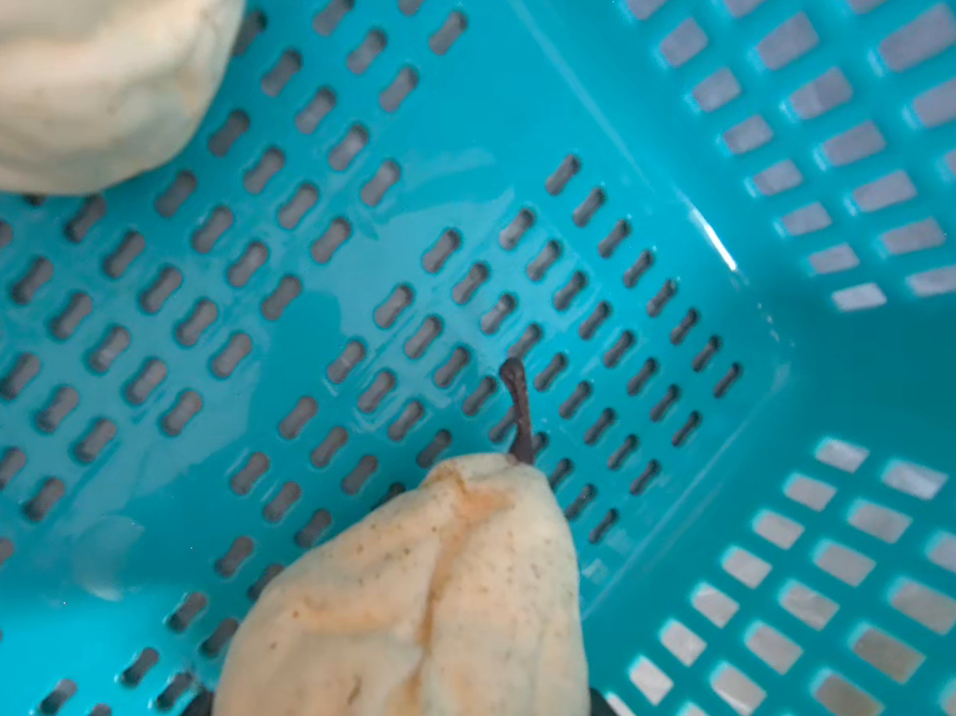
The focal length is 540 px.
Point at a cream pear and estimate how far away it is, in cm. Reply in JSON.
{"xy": [396, 635], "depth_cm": 7.6}
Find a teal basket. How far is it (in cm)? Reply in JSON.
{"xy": [895, 192], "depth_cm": 9.7}
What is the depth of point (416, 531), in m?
0.09
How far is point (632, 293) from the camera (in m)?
0.12
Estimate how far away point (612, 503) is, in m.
0.13
